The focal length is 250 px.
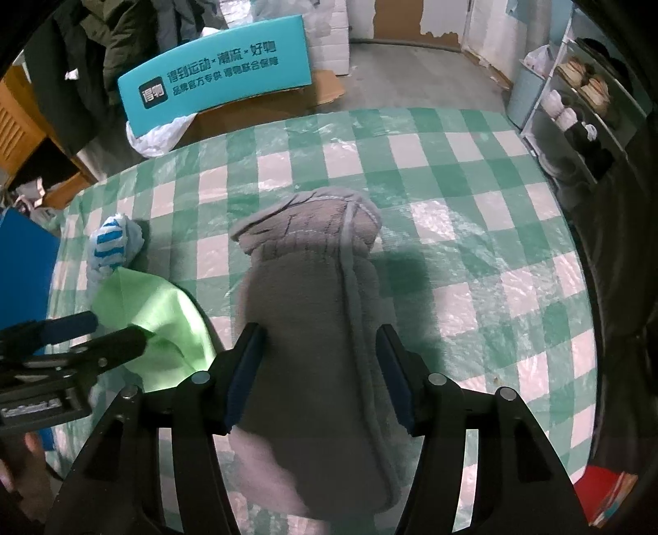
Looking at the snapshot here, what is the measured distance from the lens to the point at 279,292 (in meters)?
0.128

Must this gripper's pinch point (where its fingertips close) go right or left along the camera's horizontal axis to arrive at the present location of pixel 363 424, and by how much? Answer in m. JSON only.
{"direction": "right", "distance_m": 0.021}

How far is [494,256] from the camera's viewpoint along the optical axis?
16.3 centimetres

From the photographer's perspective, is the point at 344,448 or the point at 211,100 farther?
the point at 211,100

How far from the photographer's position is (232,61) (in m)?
0.290

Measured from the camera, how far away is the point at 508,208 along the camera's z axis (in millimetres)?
168

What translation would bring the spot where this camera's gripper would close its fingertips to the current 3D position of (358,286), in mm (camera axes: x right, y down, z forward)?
(20, -26, 2)

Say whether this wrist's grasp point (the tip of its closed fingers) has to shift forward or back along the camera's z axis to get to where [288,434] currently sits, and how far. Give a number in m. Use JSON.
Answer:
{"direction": "back", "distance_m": 0.027}

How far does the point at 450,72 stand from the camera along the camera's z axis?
33.42 inches

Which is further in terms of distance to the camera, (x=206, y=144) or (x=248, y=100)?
(x=248, y=100)

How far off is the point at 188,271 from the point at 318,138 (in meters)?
0.161

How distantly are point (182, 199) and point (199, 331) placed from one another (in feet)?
0.412

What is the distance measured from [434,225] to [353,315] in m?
0.108

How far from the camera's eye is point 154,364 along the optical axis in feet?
0.551

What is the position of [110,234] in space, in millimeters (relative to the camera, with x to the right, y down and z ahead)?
(-173, -26, 158)

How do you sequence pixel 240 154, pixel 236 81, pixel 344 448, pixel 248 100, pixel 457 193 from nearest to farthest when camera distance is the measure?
1. pixel 344 448
2. pixel 457 193
3. pixel 240 154
4. pixel 236 81
5. pixel 248 100

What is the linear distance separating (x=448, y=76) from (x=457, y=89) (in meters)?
0.133

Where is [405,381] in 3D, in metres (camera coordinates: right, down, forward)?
(0.029, 0.039, 0.076)

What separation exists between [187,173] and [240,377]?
8.38 inches

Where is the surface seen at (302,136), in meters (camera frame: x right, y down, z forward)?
(-0.015, -0.117, 0.208)

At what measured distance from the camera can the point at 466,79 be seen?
82.7 cm

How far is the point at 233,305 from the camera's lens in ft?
0.601

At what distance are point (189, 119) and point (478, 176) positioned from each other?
0.437 m

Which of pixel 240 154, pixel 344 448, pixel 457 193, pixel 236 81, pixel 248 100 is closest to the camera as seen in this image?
pixel 344 448

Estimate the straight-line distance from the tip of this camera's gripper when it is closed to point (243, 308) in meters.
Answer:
0.045

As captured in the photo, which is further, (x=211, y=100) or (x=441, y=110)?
(x=211, y=100)

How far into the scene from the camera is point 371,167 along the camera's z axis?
0.653 ft
